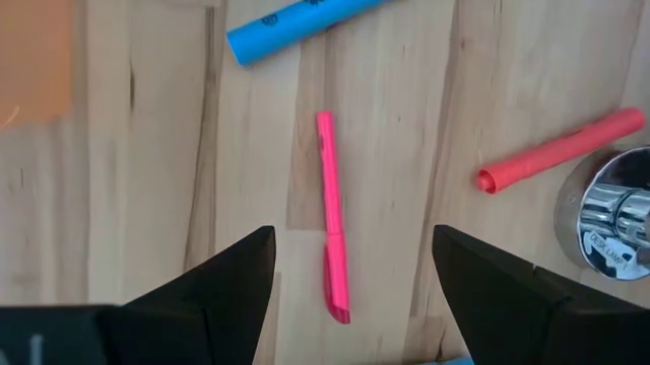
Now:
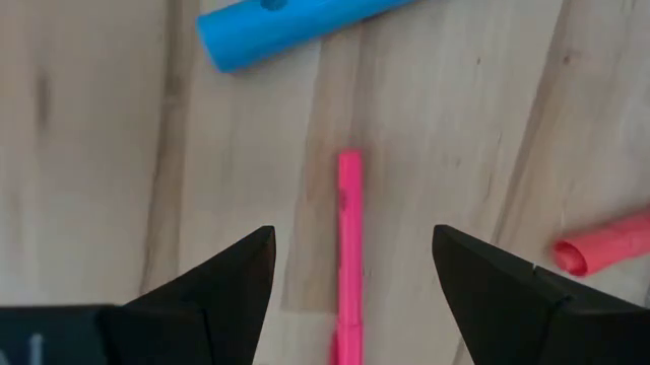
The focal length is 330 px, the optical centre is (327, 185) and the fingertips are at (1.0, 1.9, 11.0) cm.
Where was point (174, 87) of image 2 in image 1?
[210, 77]
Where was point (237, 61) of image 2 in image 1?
[251, 58]
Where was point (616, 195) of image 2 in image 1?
[516, 137]
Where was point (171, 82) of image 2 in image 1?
[208, 74]
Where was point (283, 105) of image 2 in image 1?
[279, 86]
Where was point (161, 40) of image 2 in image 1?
[203, 47]
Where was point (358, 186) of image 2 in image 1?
[331, 135]
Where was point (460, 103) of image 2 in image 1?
[395, 79]
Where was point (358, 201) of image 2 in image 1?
[331, 146]
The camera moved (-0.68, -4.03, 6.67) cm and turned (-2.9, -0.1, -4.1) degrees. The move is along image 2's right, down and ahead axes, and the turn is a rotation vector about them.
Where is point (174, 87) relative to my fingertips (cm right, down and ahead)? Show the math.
In image 1: (210, 77)
Lens distortion: small
Without the rotation = (210, 77) rotated by (2.9, 0.1, 4.1) degrees = (217, 50)
Parallax in x = 217 - 174 = 43 px
Pixels from centre = 217 - 327 = -110 px
Depth = (focal length * move right - pixels from centre * move ahead) / parallax = (330 * (-0.68) - (-110) * 6.67) / 43 = (-224.4 - (-733.7)) / 43 = 509.3 / 43 = 11.8 cm
Right of the camera = (x - centre x) * depth / focal length = (174 - 327) * 11.8 / 330 = -5.5 cm
Down from the camera = (y - centre y) * depth / focal length = (87 - 185) * 11.8 / 330 = -3.5 cm
From the fingertips = (right, down, depth) - fingertips = (-5.5, -3.5, 11.8) - (1.0, 1.9, 11.0) = (-6.5, -5.4, 0.8) cm
If I closed now, would that point be between the fingertips? no
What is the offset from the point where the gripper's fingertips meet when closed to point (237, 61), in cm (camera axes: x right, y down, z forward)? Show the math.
In image 1: (251, 58)
Lens distortion: small
Without the rotation = (251, 58) rotated by (2.9, 0.1, 4.1) degrees = (260, 33)
Parallax in y = 33 - 61 = -28 px
Pixels from centre = 33 - 185 = -152 px
Depth = (focal length * move down - pixels from centre * move ahead) / parallax = (330 * (-4.03) - (-152) * 6.67) / (-28) = (-1329.9 - (-1013.84)) / (-28) = -316.06 / (-28) = 11.3 cm
Right of the camera = (x - centre x) * depth / focal length = (237 - 327) * 11.3 / 330 = -3.1 cm
Down from the camera = (y - centre y) * depth / focal length = (61 - 185) * 11.3 / 330 = -4.2 cm
From the fingertips = (right, down, depth) - fingertips = (-3.1, -4.2, 11.3) - (1.0, 1.9, 11.0) = (-4.1, -6.1, 0.3) cm
If I closed now, would that point be between the fingertips? no
